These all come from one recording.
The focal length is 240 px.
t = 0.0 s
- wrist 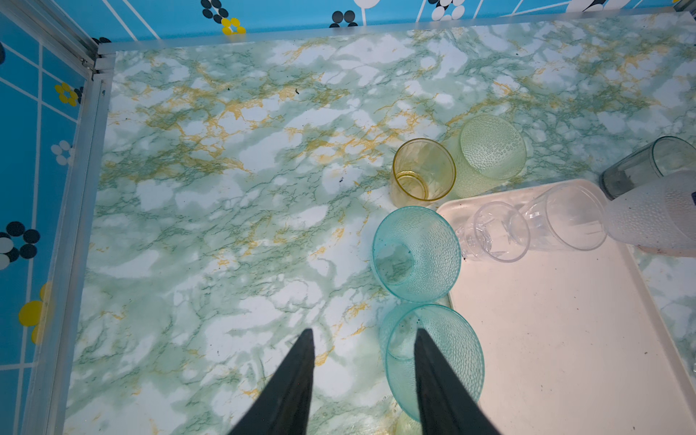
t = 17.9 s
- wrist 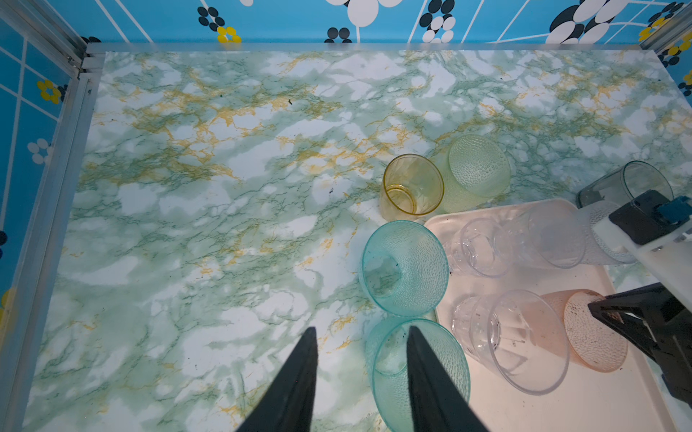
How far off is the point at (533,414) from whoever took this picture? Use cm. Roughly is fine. 29cm
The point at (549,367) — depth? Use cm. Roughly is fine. 24cm
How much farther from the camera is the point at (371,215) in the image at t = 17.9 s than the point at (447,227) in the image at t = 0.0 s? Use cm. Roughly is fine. 12cm
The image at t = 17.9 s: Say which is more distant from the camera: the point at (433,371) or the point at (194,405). The point at (194,405)
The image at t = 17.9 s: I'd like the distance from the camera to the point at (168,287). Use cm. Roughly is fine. 28cm
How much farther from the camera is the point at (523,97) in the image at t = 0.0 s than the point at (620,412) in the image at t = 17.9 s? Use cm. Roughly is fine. 12cm
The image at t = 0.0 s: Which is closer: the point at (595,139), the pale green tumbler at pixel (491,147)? The pale green tumbler at pixel (491,147)
